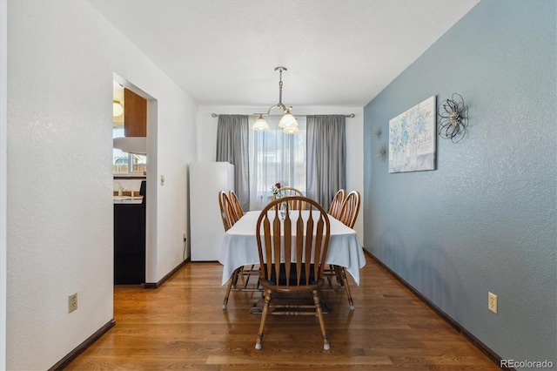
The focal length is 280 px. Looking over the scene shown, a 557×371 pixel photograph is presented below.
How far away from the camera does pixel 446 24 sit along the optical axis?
212 cm

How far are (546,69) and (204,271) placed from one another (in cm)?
346

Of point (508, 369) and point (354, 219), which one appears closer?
point (508, 369)

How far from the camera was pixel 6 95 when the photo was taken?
119cm

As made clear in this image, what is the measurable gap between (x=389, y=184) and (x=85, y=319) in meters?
3.21

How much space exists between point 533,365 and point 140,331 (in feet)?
7.88

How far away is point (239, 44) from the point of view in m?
2.45

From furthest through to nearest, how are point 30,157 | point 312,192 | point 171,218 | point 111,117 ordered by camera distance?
point 312,192, point 171,218, point 111,117, point 30,157

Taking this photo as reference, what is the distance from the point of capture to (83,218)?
1801 millimetres

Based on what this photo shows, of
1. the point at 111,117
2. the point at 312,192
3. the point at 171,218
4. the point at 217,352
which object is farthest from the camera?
the point at 312,192

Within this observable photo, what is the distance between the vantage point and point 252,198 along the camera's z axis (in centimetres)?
440

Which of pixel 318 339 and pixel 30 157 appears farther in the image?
pixel 318 339

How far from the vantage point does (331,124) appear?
4.43m

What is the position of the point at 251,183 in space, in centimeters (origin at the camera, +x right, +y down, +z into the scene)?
(-43, -4, 444)

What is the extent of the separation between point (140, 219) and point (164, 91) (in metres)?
1.45

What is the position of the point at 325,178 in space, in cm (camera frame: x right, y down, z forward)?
(75, -10, 437)

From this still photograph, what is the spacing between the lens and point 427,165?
7.97 feet

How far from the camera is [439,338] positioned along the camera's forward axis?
191 cm

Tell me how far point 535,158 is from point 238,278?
8.38ft

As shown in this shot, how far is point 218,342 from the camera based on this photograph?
6.12ft

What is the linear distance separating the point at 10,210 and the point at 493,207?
2.63 meters

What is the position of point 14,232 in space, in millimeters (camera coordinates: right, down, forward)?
(-1289, 231, 1346)

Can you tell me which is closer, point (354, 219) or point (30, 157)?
point (30, 157)
